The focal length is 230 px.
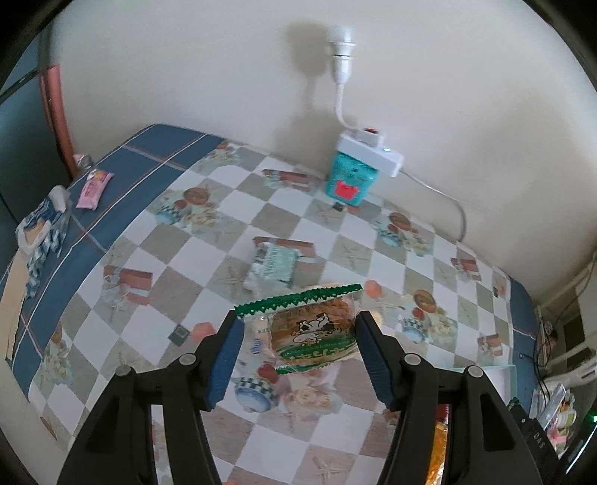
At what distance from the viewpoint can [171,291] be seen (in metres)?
0.267

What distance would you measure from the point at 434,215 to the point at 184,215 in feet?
1.637

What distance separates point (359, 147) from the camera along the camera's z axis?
1.119 ft

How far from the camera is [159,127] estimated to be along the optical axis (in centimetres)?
48.2

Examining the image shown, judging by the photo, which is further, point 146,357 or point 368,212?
point 368,212

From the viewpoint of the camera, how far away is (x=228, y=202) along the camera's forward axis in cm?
37.1

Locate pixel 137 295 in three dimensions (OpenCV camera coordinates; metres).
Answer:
(-0.215, 0.053, 0.250)

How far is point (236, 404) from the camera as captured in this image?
211 millimetres

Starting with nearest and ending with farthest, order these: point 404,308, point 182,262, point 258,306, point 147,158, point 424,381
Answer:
1. point 424,381
2. point 258,306
3. point 182,262
4. point 404,308
5. point 147,158

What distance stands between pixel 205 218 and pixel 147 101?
493 millimetres

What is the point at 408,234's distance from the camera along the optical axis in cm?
41.9

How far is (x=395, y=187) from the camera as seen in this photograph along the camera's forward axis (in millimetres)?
432

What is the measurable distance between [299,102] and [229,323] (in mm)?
426

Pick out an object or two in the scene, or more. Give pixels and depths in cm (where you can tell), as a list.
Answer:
- pink packet (93,188)
- clear cookie pack (312,330)
- checkered worktop (149,261): 28.1 cm
- teal box (351,183): 38.1 cm
- pale green packet (274,263): 29.2 cm

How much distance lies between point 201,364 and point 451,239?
0.536 m

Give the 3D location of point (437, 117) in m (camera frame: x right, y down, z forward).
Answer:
(0.242, -0.240, 0.288)

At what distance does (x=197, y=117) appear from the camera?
45.8cm

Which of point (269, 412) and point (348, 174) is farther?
point (348, 174)
